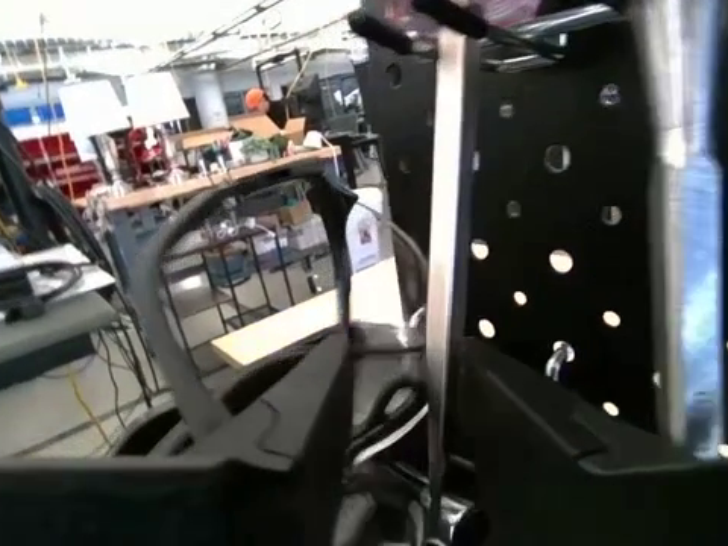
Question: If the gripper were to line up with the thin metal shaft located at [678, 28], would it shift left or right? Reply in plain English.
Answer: Right, judging by the image.

